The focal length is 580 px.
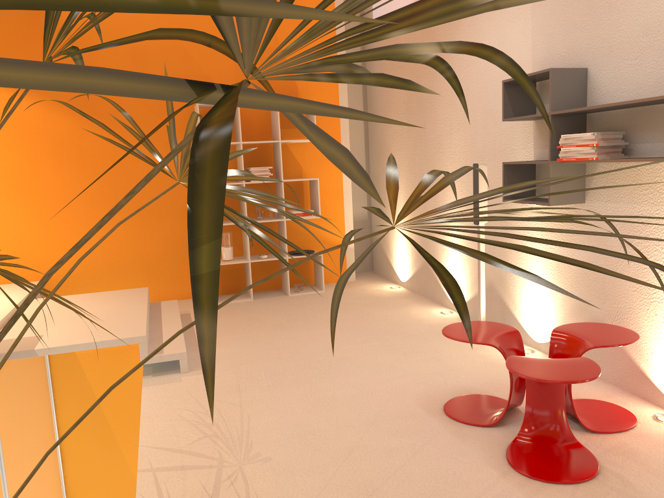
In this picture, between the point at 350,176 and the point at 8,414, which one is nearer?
the point at 350,176

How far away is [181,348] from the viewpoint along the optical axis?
3985 mm

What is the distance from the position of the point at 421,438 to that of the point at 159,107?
4374 millimetres

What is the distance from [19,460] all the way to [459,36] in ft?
15.9

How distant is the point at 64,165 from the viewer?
5.63 m

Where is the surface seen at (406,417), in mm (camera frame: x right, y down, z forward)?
(403, 906, 3095)

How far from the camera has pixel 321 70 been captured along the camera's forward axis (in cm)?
75

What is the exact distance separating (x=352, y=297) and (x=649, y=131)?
3.42 metres

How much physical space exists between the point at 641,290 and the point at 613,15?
4.93ft

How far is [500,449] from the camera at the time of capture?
2714 millimetres

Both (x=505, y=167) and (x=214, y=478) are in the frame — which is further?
(x=505, y=167)

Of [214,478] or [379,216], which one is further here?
[214,478]

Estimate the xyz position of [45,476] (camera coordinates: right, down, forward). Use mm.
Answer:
(-2633, 2085, 5276)

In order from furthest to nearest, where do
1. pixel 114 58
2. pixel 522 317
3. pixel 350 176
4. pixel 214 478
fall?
pixel 114 58 > pixel 522 317 > pixel 214 478 > pixel 350 176

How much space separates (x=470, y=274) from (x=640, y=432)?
2176 millimetres

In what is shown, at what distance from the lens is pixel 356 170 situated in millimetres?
823

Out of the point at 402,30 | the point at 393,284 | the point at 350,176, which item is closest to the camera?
the point at 402,30

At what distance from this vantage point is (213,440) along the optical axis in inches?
116

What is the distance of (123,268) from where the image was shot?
591cm

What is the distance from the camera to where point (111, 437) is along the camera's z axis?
610 cm

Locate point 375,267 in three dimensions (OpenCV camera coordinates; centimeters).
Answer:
(53, 23, 701)

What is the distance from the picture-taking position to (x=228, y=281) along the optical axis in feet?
20.5

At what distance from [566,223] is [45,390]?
4956mm
